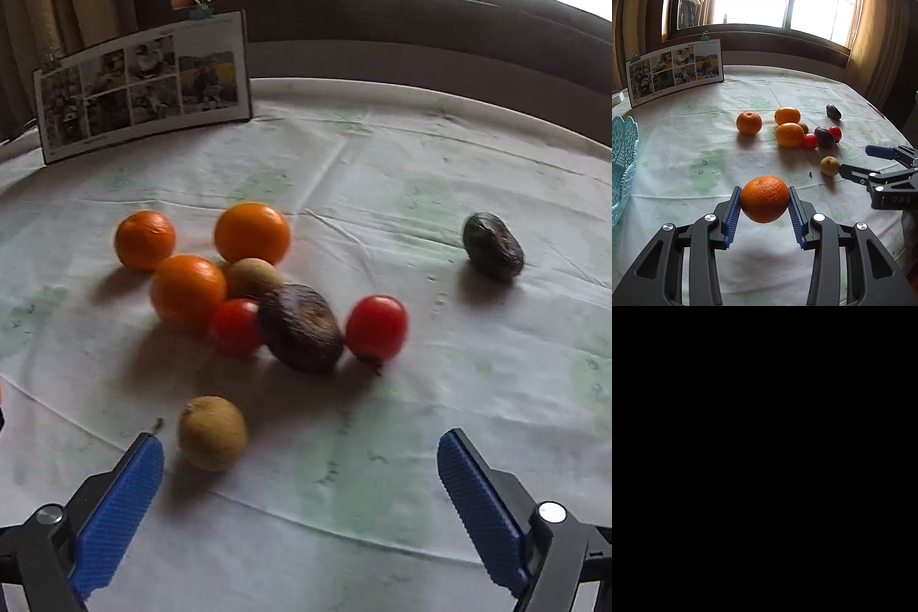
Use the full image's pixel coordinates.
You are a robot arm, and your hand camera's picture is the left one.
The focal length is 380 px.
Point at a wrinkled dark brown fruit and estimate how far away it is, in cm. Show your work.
Position in the image: (302, 329)
Endpoints: (279, 288), (322, 374)
Apparent span = √((322 − 279)² + (374 − 288)²) = 96 px
True span ≈ 4.0 cm
Distance = focal length × true span ÷ apparent span = 380 × 4.0 ÷ 96 = 15.8 cm
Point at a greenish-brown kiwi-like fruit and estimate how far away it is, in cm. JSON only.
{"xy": [252, 276], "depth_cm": 17.9}
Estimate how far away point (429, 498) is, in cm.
12.4
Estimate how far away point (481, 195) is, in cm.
25.8
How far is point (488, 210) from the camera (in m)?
0.24
